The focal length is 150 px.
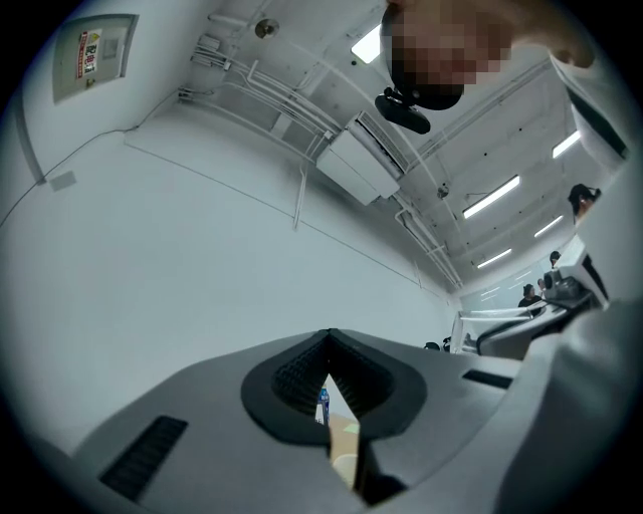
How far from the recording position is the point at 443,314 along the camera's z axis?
10.010ft

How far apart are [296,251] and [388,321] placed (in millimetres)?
1187

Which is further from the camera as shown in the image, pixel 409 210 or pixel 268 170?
pixel 409 210

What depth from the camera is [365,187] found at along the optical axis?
177.2 centimetres

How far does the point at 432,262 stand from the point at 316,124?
487.0 cm

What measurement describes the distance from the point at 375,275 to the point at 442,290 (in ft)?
12.601

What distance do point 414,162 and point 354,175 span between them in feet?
3.966

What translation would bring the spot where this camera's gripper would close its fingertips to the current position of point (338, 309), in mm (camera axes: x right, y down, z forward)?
(100, 351, 999)

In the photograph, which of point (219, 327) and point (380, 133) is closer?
point (219, 327)

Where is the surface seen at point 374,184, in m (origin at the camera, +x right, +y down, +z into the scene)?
(0.625, -0.898, 1.727)

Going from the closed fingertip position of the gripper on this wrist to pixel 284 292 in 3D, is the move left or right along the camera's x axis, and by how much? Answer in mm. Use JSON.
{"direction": "left", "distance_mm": 247}

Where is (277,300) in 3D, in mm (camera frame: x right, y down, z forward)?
(-269, 260, 850)

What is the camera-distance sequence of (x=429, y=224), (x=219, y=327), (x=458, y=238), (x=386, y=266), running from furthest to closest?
1. (x=458, y=238)
2. (x=429, y=224)
3. (x=386, y=266)
4. (x=219, y=327)

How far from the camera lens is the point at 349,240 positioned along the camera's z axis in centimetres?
166.7

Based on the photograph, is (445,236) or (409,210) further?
(445,236)

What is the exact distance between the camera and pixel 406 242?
10.581 ft

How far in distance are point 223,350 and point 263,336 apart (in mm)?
210

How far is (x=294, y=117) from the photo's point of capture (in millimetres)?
1313

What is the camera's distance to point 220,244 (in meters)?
0.772

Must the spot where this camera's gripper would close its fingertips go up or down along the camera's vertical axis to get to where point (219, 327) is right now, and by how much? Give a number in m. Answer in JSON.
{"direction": "down", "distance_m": 0.280}

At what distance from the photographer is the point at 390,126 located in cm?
157.5

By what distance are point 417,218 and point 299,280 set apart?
204.7 cm

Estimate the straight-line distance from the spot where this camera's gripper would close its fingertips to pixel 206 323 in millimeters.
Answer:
751

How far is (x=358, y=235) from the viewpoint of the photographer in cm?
186.4

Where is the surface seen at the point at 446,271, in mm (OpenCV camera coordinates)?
(3319, 409, 3445)

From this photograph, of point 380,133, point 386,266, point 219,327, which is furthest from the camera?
point 386,266

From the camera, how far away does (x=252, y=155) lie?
128.0cm
